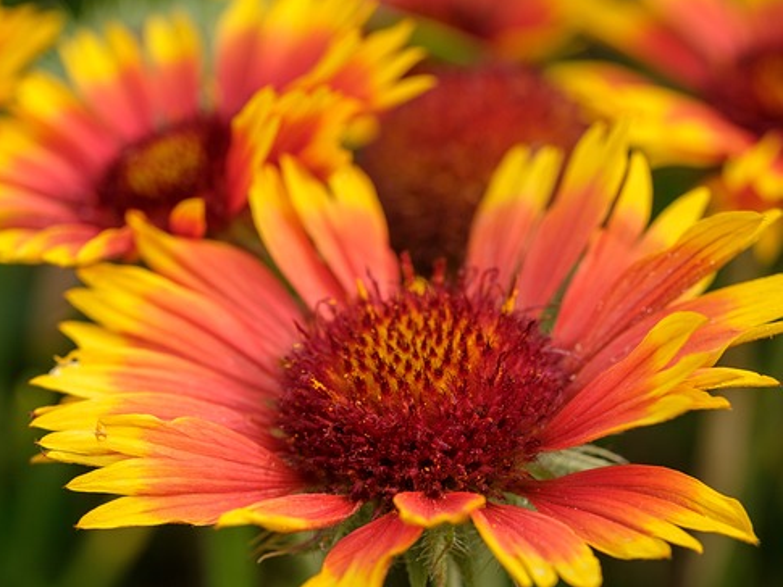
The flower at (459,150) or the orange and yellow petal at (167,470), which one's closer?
the orange and yellow petal

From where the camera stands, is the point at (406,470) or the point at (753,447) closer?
the point at (406,470)

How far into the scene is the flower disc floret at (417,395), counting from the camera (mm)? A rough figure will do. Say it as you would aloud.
one hundred ninety-three millimetres

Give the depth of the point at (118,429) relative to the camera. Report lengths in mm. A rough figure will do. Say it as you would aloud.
one hundred eighty millimetres

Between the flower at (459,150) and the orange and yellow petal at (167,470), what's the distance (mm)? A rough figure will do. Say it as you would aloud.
seventy-six millimetres

